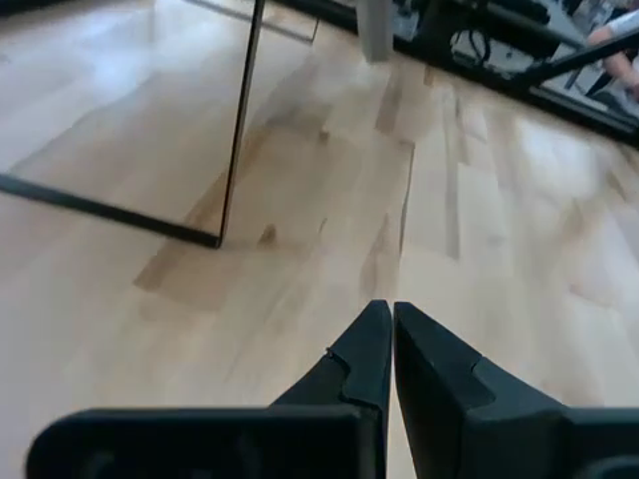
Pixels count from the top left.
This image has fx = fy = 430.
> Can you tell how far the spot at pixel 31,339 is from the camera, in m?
I'd estimate 0.182 m.
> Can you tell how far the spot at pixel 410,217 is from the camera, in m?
I'd estimate 0.316 m.
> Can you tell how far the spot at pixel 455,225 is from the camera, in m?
I'd estimate 0.325 m.
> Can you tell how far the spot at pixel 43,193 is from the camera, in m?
I'd estimate 0.239 m.
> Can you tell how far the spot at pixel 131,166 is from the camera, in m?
I'd estimate 0.273 m.
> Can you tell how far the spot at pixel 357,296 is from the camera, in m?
I'd estimate 0.247 m.
